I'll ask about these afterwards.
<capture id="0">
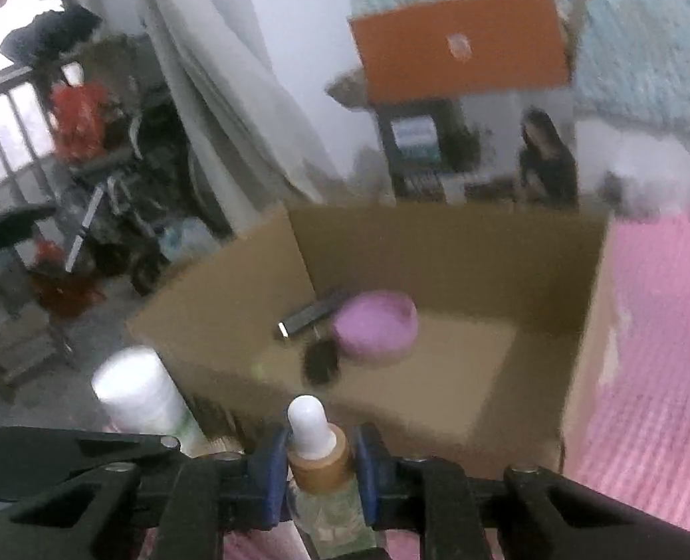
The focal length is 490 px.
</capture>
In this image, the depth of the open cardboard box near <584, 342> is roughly 8.5 inches.
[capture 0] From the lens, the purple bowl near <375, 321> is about 17.5 inches away.
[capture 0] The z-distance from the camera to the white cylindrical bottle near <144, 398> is 11.3 inches.
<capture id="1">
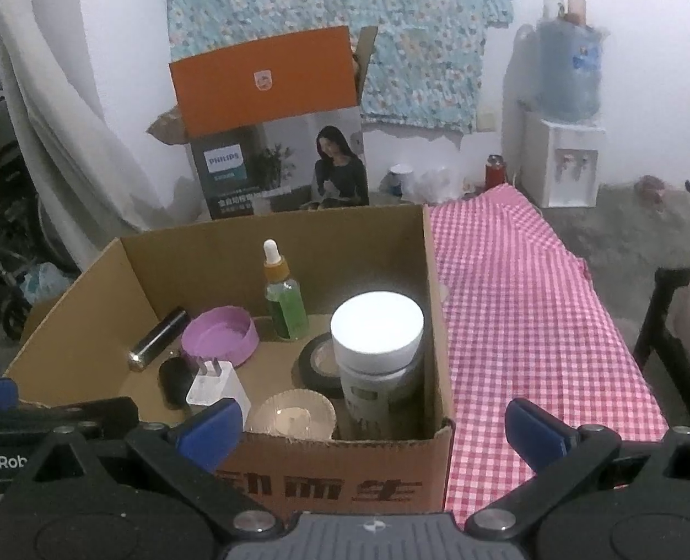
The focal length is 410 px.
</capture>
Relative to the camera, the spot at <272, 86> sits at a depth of 34.3 inches.
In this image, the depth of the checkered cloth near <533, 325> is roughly 13.0 inches.
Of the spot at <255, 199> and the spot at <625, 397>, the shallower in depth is the spot at <625, 397>.
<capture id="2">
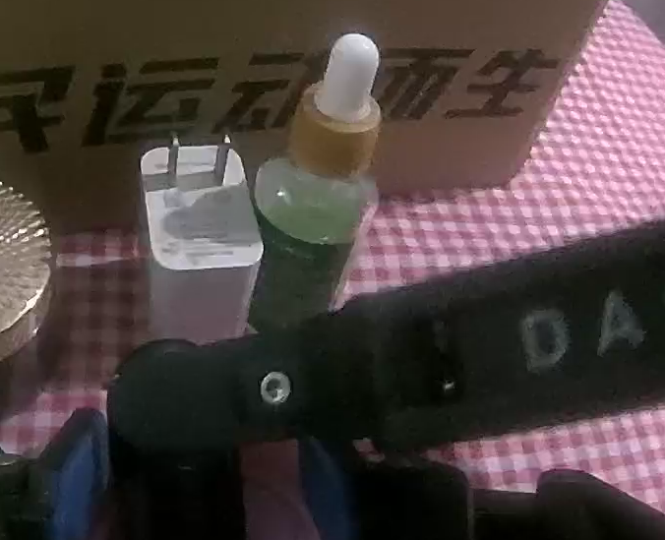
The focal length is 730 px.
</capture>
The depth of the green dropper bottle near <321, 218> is 7.0 inches.
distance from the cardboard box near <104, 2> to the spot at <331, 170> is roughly 2.6 inches
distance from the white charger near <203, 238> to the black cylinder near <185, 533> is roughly 2.8 inches
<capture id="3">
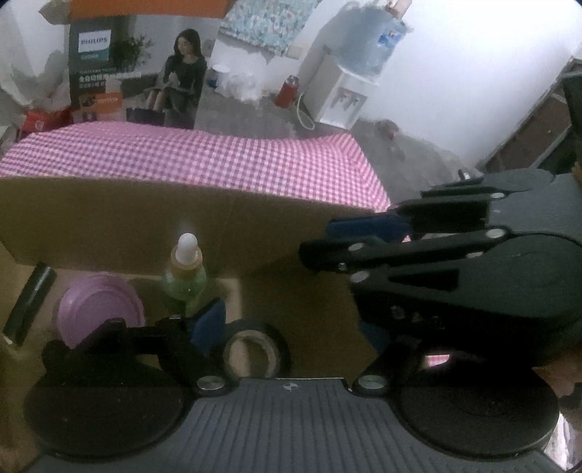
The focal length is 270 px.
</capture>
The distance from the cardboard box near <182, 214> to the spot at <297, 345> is 5.7 inches.
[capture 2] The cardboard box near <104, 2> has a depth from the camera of 6.3 inches.
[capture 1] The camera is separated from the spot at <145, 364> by 14.1 inches.
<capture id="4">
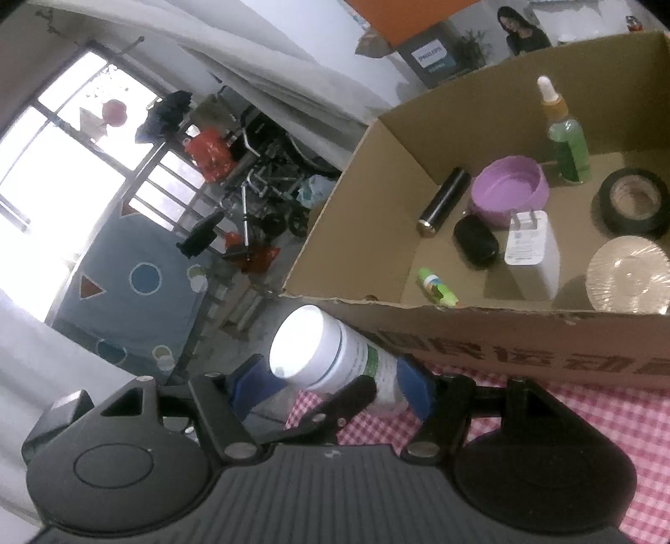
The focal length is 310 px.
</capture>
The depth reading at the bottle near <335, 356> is 6.7 inches.
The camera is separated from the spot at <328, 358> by 6.6 inches.
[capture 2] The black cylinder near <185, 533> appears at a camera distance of 5.3 inches.
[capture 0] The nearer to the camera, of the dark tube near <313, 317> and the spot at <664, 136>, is the dark tube near <313, 317>.
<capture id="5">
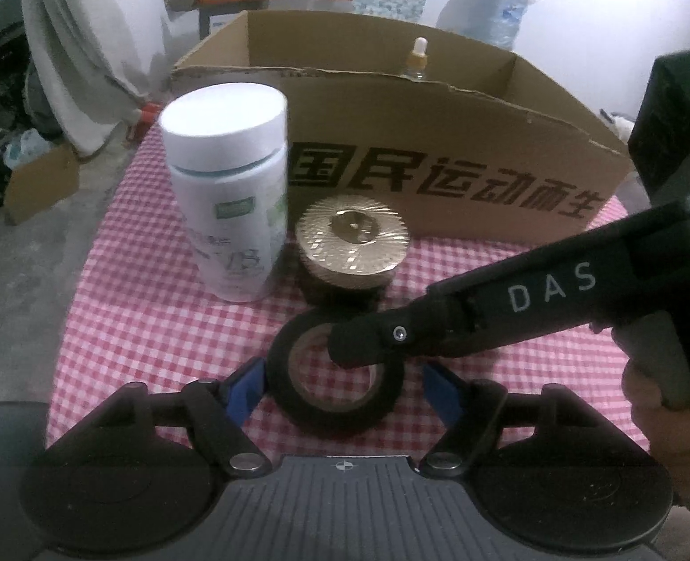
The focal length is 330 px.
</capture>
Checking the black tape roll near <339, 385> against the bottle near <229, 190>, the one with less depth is the bottle.
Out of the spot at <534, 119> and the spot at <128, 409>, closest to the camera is the spot at <128, 409>.
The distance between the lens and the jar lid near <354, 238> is 6.3 inches.
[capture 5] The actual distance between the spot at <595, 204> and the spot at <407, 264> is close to 6.3 inches.
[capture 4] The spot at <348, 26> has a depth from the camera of 42.5 inches.
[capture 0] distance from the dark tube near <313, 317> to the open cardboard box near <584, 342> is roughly 11.4 inches
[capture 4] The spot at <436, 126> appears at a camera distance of 10.1 inches.
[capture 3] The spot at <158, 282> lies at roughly 8.3 inches from the camera.
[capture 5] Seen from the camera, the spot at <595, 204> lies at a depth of 7.8 inches.
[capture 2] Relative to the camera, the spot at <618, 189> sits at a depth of 11.9 inches.
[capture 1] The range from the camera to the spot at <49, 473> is 2.5 inches.
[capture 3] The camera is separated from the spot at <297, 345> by 9.0 inches.
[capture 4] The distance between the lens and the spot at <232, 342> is 64.2 inches.
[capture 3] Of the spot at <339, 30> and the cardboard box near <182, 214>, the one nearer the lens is the cardboard box near <182, 214>.
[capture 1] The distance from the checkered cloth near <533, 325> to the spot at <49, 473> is 13.8 inches.
